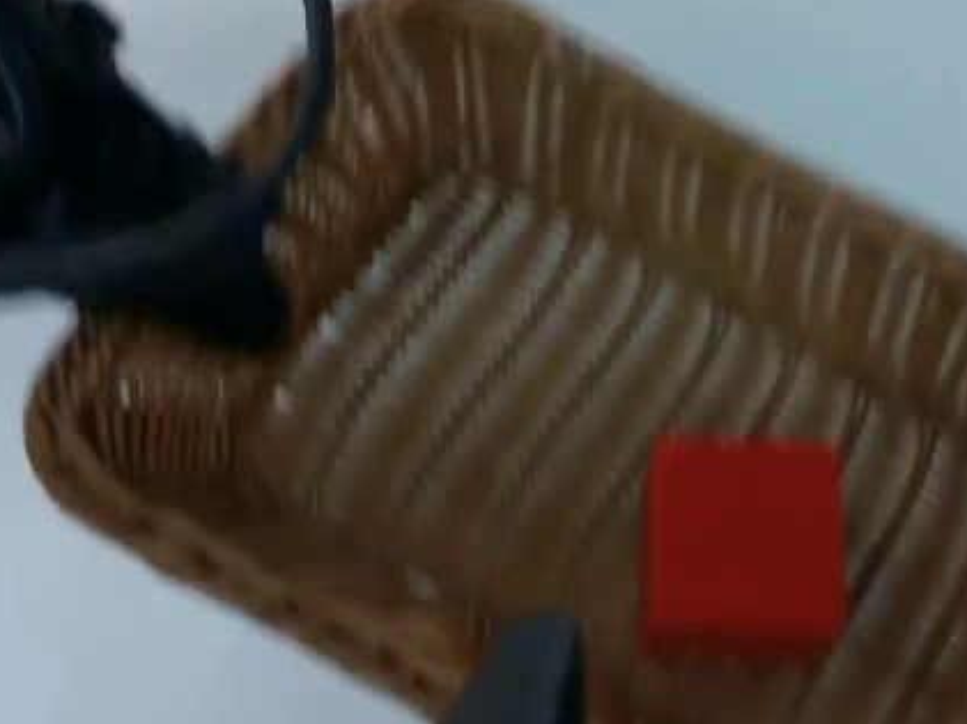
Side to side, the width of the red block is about sixty-seven millimetres.
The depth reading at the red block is four hundred seventy-two millimetres.
